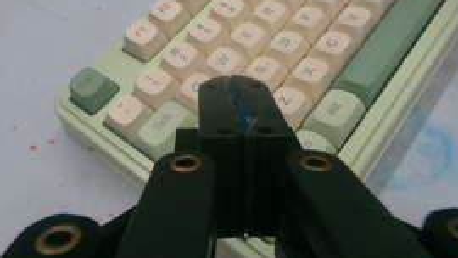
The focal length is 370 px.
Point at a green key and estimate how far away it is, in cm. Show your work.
Location: (94, 89)
Edges: (76, 103), (103, 76)
Size in pixels = √((103 - 76)² + (103 - 76)²) = 38 px
Physical size ≈ 1.8 cm
Distance = focal length × physical size / size in pixels = 370 × 1.8 / 38 = 17.5 cm
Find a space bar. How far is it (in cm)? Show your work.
Location: (370, 68)
Edges: (398, 0), (429, 21)
Size in pixels = √((429 - 398)² + (21 - 0)²) = 37 px
Physical size ≈ 1.7 cm
Distance = focal length × physical size / size in pixels = 370 × 1.7 / 37 = 17.0 cm
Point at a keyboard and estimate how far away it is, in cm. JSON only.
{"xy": [323, 11], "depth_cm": 18.2}
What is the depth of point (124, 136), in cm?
16.5
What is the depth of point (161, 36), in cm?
18.9
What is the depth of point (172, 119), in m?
0.161
